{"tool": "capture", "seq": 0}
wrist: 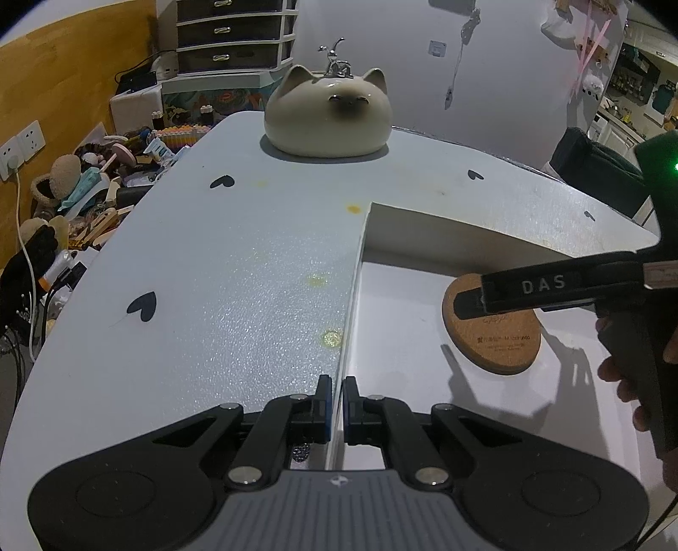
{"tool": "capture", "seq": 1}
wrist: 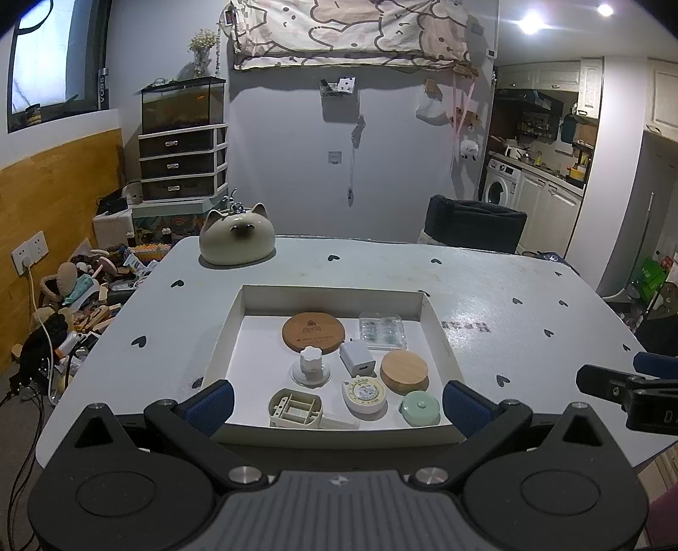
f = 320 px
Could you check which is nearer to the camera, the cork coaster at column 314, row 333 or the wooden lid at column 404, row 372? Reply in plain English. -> Checking the cork coaster at column 314, row 333 against the wooden lid at column 404, row 372, the one with less depth is the wooden lid.
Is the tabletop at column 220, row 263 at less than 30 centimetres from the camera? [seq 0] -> yes
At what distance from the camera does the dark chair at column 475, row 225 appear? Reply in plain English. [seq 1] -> From where the picture was taken, the dark chair at column 475, row 225 is about 94.6 centimetres away.
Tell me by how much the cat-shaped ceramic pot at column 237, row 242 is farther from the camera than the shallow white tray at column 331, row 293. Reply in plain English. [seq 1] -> From the camera, the cat-shaped ceramic pot at column 237, row 242 is more distant than the shallow white tray at column 331, row 293 by 10.8 centimetres.
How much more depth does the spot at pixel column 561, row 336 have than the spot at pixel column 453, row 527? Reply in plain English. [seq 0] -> From the viewpoint, the spot at pixel column 561, row 336 is farther than the spot at pixel column 453, row 527 by approximately 20.5 centimetres.
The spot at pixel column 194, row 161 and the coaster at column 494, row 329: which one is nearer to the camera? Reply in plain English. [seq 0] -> Measured from the camera, the closer of the spot at pixel column 194, row 161 and the coaster at column 494, row 329 is the coaster at column 494, row 329.
